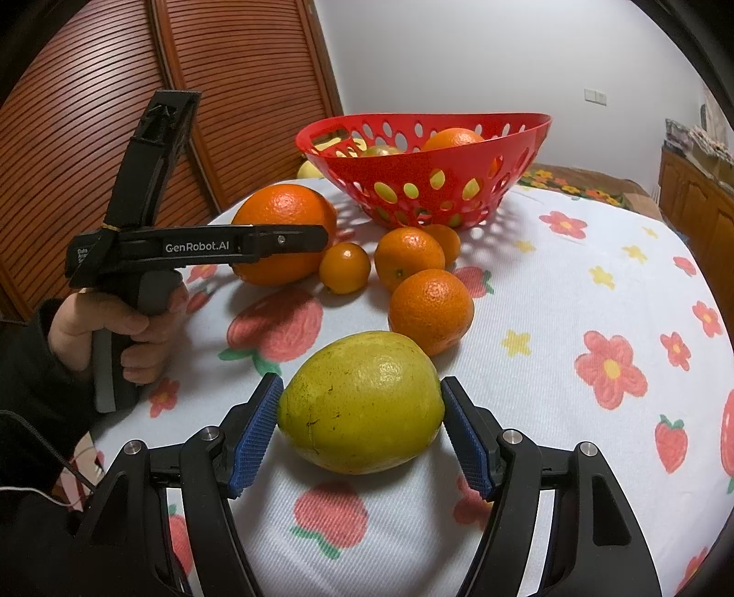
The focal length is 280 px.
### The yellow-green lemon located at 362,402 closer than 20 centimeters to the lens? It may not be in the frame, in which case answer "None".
Yes

